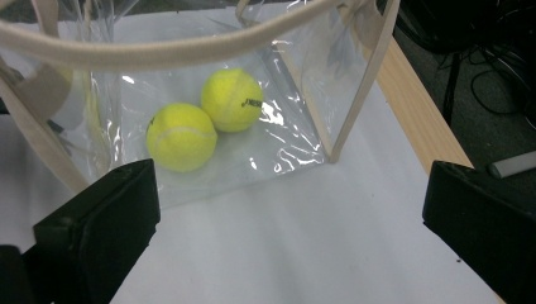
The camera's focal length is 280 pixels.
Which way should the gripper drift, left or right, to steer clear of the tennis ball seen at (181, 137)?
right

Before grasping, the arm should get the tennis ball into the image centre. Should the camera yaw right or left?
left

